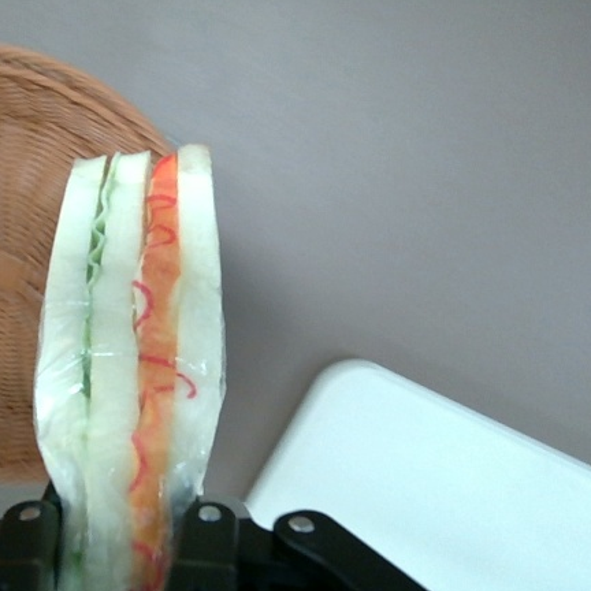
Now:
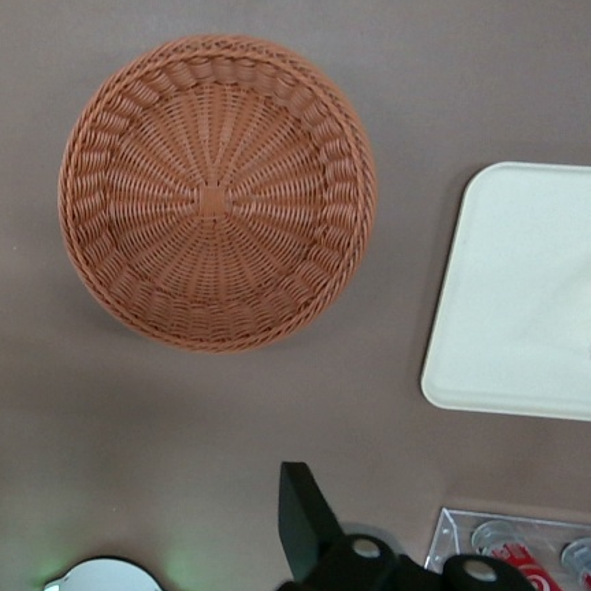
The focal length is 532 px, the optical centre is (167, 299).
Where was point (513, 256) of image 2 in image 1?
[350, 474]
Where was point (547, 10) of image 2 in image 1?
[470, 207]
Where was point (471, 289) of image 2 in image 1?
[290, 494]
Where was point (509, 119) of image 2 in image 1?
[394, 314]
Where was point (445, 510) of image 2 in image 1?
out of view
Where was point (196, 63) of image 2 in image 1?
[29, 88]
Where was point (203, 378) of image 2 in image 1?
out of view
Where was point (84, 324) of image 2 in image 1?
out of view
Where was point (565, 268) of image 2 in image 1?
[402, 509]
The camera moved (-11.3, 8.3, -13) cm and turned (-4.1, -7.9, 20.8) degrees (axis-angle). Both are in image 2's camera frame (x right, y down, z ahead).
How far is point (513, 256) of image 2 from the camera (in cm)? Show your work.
Match in image 1: (350, 474)
Lens distortion: small
With the camera's turn undone = (350, 474) rotated by (4.1, 7.9, -20.8) degrees = (479, 351)
Shift in y = 351 − 256 = 95 px
Pixels from centre = 351 − 299 = 52 px
Depth = (focal length × move down − pixels from centre × move ahead) ÷ shift = (532 × 8.3 − 52 × (-13)) ÷ 95 = (4415.6 − (-676)) ÷ 95 = 5091.6 ÷ 95 = 53.6 cm
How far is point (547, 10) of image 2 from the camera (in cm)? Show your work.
Match in image 1: (470, 207)
Lens distortion: small
With the camera's turn undone = (470, 207) rotated by (4.1, 7.9, -20.8) degrees = (515, 29)
Shift in x = 515 − 547 = -32 px
Pixels from centre = 515 − 167 = 348 px
Depth = (focal length × move right − pixels from centre × move ahead) ÷ shift = (532 × (-11.3) − 348 × (-13)) ÷ (-32) = (-6011.6 − (-4524)) ÷ (-32) = -1487.6 ÷ (-32) = 46.5 cm
